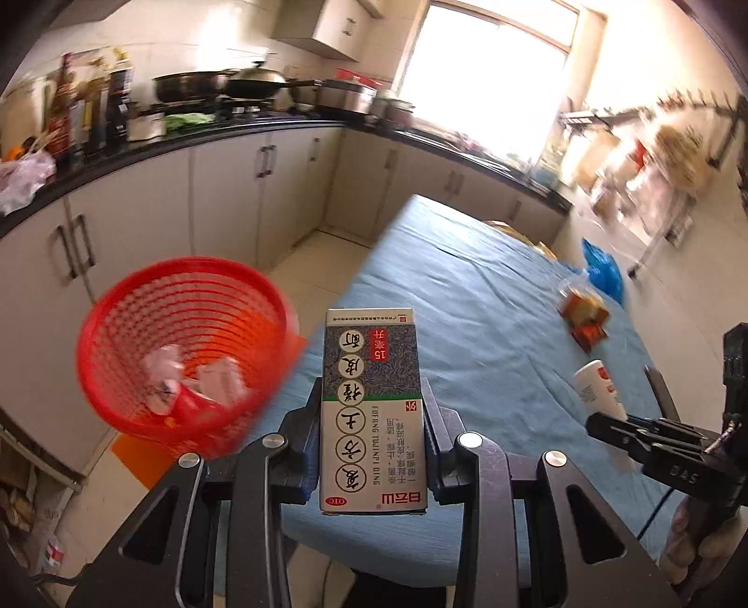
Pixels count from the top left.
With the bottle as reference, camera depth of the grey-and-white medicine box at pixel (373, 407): closer.
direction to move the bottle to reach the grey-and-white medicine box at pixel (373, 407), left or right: left
